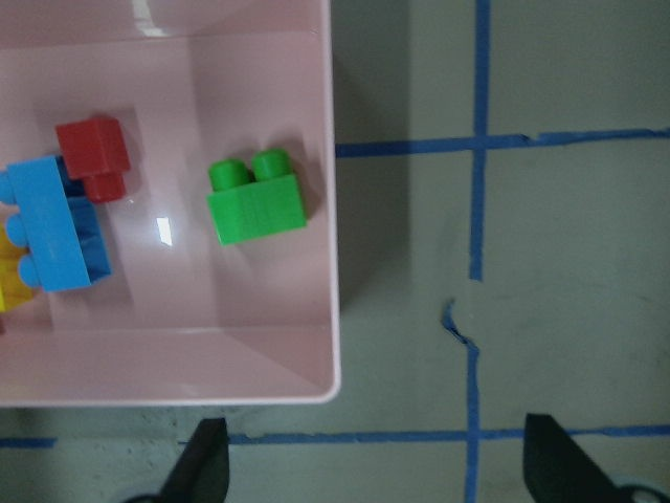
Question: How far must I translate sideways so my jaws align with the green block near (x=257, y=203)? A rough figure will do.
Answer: left: 69 millimeters

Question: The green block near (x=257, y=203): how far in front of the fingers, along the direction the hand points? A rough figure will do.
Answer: around 184 millimeters

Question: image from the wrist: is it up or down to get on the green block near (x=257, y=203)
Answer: up

